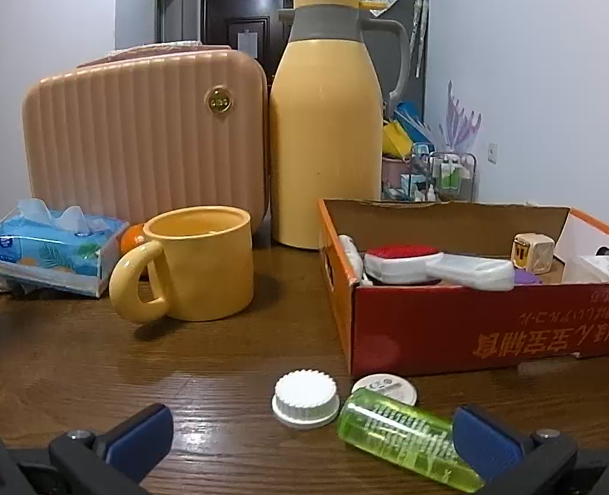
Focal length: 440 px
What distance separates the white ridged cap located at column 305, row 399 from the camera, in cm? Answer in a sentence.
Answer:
The white ridged cap located at column 305, row 399 appears at a camera distance of 24.8 centimetres.
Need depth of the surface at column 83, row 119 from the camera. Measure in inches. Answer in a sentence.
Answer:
The range from the camera to the surface at column 83, row 119 is 18.1 inches.
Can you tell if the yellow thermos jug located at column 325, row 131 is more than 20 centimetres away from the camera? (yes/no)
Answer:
Yes
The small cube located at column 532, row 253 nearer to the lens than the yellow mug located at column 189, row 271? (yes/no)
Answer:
No
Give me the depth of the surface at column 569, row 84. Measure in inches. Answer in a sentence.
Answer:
Measured from the camera, the surface at column 569, row 84 is 47.2 inches away.
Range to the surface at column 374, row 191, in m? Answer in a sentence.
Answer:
Seen from the camera, the surface at column 374, row 191 lies at a depth of 0.540 metres.
